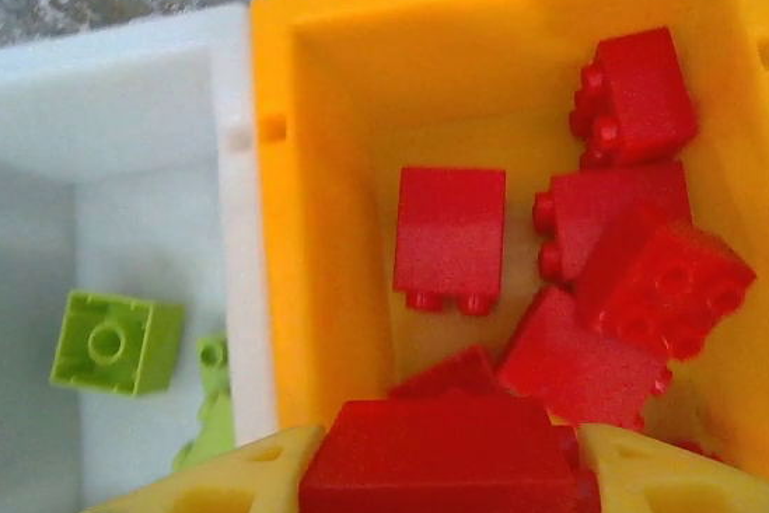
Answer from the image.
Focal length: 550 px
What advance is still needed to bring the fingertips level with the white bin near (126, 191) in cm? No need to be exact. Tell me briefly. The white bin near (126, 191): 13cm.
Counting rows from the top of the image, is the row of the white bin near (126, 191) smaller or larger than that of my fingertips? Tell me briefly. The row number is smaller for the white bin near (126, 191).
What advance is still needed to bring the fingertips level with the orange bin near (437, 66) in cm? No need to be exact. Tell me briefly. The orange bin near (437, 66): 9cm.
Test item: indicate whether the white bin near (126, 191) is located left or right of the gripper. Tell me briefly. Left, no doubt.
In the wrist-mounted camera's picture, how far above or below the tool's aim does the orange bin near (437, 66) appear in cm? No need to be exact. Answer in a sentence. Moving 5cm up aligns it.
